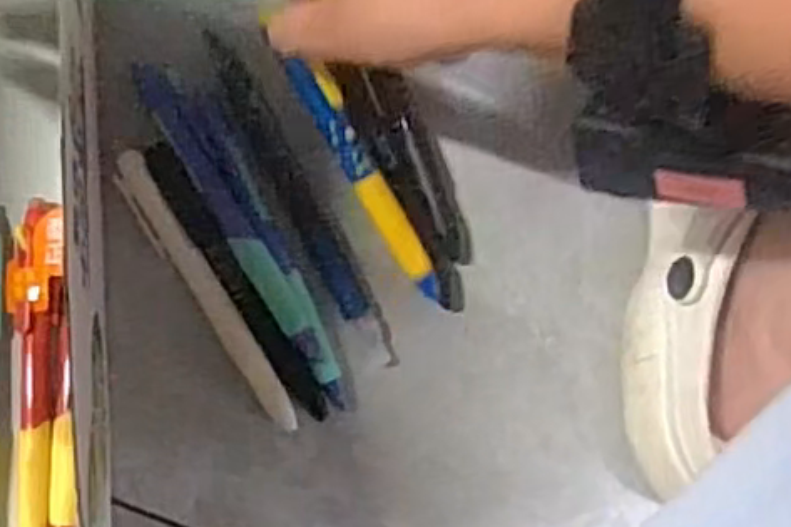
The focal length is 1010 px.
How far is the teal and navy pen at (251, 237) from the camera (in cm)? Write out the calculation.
Edge pixels: (138, 64), (344, 397)
True size across the view ~ 15.8 cm
Size in the image = sqrt((344 - 138)**2 + (397 - 64)**2) = 392 px
Distance = focal length * true size / size in the image = 1010 * 15.8 / 392 = 40.7 cm
